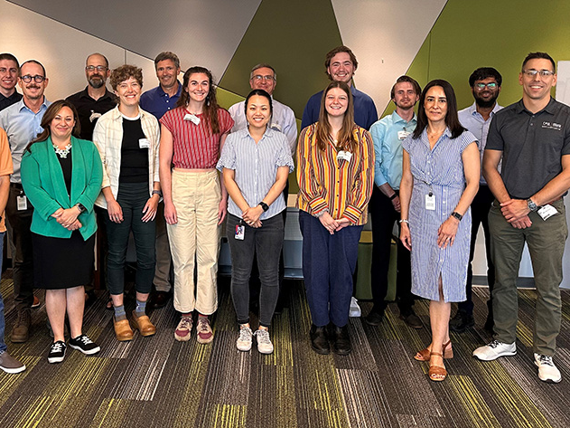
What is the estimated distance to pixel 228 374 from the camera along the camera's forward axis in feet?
10.8

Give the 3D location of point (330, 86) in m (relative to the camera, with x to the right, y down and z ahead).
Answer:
(0.26, -0.74, 3.44)

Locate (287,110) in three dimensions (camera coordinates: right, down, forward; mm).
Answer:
(17, -771, 4418)

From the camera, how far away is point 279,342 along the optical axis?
3.80 metres

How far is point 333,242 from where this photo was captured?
3.56m

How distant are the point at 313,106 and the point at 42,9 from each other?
302 cm

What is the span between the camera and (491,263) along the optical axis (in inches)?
160

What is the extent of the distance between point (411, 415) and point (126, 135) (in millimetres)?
2258

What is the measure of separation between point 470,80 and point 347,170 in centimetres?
147

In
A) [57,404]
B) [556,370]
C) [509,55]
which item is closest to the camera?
[57,404]

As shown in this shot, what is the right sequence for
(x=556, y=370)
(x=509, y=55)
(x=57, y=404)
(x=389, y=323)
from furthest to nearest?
1. (x=509, y=55)
2. (x=389, y=323)
3. (x=556, y=370)
4. (x=57, y=404)

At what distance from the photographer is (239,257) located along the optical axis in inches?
142

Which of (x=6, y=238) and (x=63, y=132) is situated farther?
(x=6, y=238)

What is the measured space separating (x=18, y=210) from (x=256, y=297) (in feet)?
5.90

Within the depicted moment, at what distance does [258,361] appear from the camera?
11.4 feet

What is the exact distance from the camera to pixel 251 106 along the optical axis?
3426mm

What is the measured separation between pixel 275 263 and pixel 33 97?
74.0 inches

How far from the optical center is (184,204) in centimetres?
362

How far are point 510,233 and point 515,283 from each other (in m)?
0.32

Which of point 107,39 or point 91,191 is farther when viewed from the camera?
point 107,39

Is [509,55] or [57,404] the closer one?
[57,404]

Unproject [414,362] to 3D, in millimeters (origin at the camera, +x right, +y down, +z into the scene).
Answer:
(766, 884, 3573)

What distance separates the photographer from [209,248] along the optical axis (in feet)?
12.1
